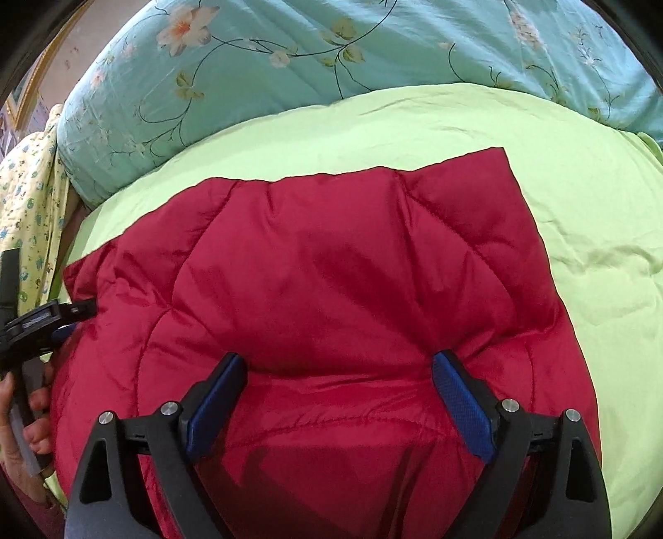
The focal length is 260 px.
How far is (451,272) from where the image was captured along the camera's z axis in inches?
4.00

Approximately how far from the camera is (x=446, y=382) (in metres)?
0.09

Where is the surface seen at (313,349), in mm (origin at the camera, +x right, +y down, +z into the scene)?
(-10, 28, 108)

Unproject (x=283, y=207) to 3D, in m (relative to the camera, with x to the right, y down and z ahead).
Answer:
(-0.025, -0.035, 0.114)

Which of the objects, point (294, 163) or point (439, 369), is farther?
point (294, 163)

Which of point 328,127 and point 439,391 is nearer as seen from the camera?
point 439,391

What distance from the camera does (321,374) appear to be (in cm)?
11.2

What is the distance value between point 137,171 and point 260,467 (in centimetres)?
61.1

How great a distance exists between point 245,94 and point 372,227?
0.37 metres

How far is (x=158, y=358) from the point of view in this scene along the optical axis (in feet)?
0.35

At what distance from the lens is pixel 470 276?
10.1 cm

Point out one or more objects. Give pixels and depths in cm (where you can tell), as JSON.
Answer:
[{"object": "green bed sheet", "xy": [580, 174]}, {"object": "red quilted jacket", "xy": [331, 299], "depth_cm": 10.7}]

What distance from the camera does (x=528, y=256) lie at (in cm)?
9.7

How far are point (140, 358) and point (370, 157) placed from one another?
26.4 cm

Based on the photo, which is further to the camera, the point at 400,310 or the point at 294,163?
the point at 294,163

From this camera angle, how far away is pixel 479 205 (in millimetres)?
99

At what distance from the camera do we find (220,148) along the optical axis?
1.079 ft
